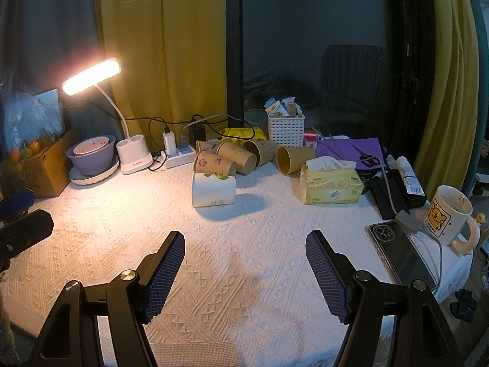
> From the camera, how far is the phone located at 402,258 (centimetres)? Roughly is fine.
25 centimetres
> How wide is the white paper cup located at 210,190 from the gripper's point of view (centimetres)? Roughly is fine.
8 centimetres
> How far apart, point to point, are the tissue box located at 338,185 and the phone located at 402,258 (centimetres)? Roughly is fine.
19 centimetres
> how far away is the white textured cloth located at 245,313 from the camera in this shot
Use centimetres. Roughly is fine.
22 centimetres
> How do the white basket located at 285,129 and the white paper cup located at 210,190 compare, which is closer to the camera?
The white paper cup
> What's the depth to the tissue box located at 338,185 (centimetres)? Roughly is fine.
38 centimetres
